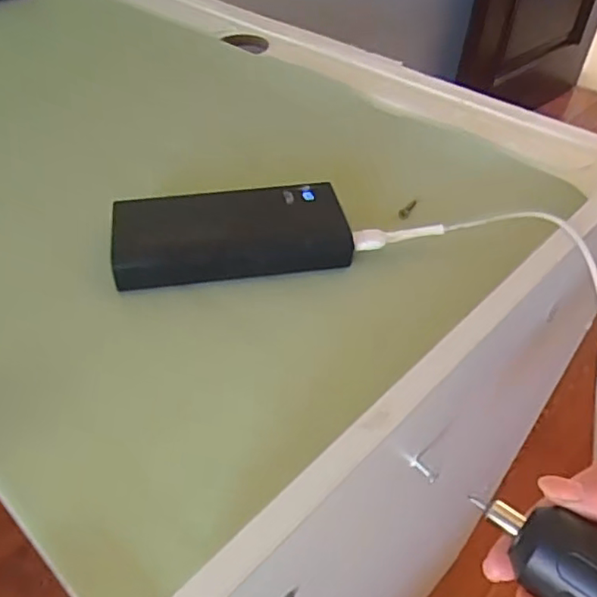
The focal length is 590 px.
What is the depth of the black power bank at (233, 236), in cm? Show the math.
Edge pixels: (110, 247), (347, 221)
True span ≈ 14.7 cm
Apparent span = sqrt((347 - 110)^2 + (247 - 221)^2) = 238 px
Distance = focal length * true span / apparent span = 590 * 14.7 / 238 = 36.4 cm
